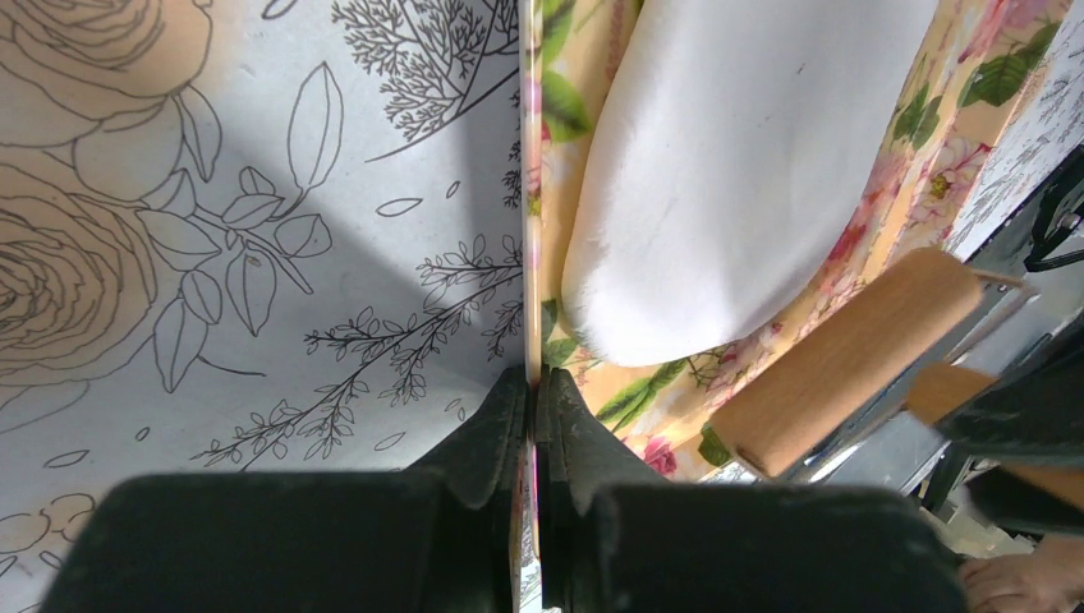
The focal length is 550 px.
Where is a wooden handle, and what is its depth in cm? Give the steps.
Position in the image: (919, 299)
Edges: (735, 454), (960, 264)
Size in pixels = sqrt((960 - 735)^2 + (454 - 264)^2) = 294 px
Actual size ≈ 10.5 cm
Distance from the camera = focal length * actual size / size in pixels = 550 * 10.5 / 294 = 19.6 cm
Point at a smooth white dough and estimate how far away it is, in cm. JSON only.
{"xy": [758, 83], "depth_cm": 12.1}
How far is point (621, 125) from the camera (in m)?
0.108
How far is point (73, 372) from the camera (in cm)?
8.8
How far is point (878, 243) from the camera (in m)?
0.234
